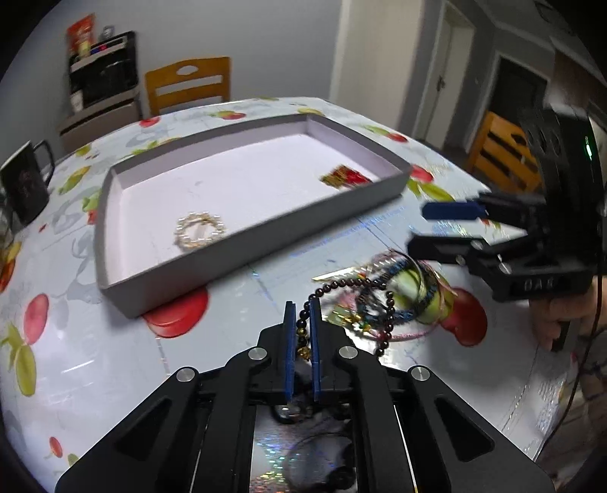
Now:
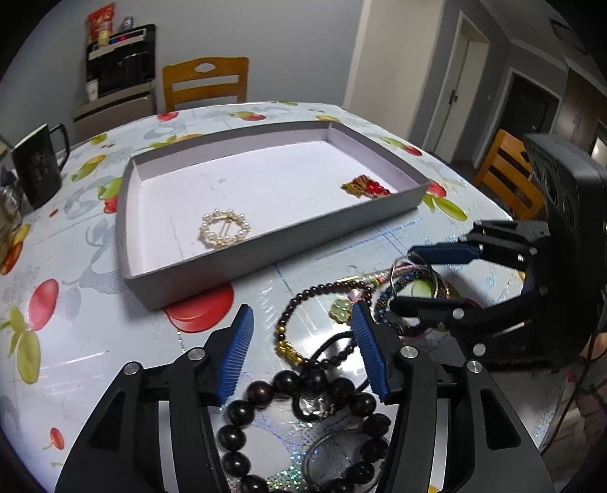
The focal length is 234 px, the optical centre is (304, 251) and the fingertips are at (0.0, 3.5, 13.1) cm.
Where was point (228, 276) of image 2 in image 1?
[203, 279]
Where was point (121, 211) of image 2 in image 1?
[100, 222]
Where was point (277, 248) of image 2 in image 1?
[251, 247]
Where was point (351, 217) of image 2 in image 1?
[328, 209]
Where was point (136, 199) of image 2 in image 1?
[117, 208]
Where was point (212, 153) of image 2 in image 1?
[189, 155]
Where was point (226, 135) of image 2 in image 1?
[204, 136]
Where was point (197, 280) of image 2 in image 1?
[170, 285]
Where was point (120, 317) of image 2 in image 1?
[104, 327]
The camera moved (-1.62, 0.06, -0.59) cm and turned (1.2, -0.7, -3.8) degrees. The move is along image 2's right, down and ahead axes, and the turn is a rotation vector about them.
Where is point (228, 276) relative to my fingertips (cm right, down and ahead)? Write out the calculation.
Match in image 1: (203, 279)
Lens distortion: too large to triangulate
Depth ≈ 14.8 cm
Right of the camera ≈ -4.9 cm
Down from the camera ≈ 1.7 cm
Offset = (right, down, depth) − fingertips = (-4.9, 1.7, 14.8) − (0.0, 3.5, 13.1) = (-4.9, -1.8, 1.7) cm
Between the fingers? no
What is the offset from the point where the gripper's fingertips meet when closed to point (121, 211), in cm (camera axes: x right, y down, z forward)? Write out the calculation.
Match in image 1: (100, 222)
Lens distortion: too large to triangulate
Depth ≈ 14.7 cm
Right of the camera ≈ -14.9 cm
Down from the camera ≈ -3.3 cm
Offset = (right, down, depth) − fingertips = (-14.9, -3.3, 14.7) − (0.0, 3.5, 13.1) = (-14.9, -6.8, 1.6) cm
Between the fingers? no
